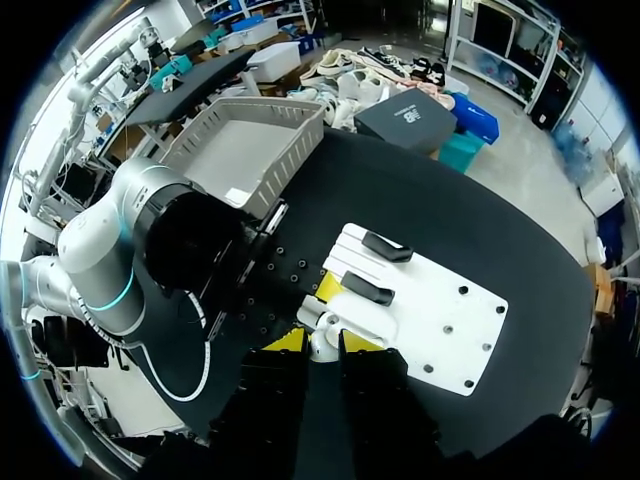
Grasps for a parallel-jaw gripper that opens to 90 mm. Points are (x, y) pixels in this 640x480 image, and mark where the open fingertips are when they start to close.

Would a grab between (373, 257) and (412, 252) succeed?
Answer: No

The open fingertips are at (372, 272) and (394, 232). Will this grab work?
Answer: Yes

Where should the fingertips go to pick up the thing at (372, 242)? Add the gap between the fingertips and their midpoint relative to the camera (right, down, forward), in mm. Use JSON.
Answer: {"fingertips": [[378, 265], [391, 239]], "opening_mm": 42, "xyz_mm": [84, 1, 282]}

